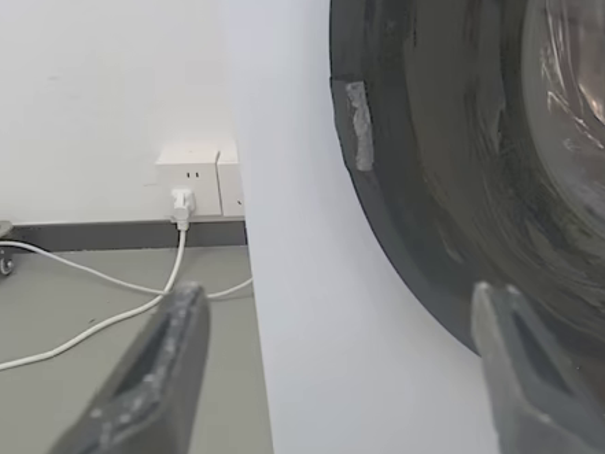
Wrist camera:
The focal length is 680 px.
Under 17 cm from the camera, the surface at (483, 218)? no
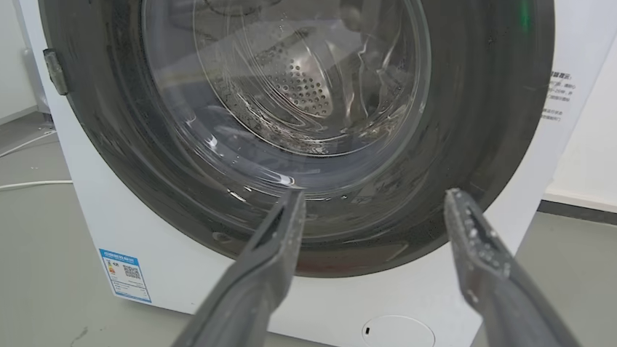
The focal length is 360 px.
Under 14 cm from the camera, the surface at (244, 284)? yes
